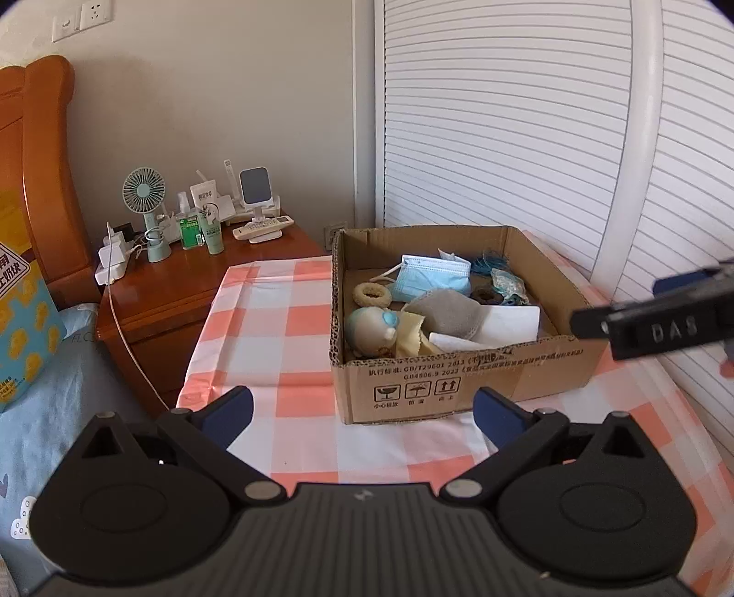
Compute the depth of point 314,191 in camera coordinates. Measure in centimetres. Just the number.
101.2

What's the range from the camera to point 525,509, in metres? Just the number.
0.050

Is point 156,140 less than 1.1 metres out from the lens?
yes

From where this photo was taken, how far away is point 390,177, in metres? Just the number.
0.990

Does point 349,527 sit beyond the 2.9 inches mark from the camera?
no

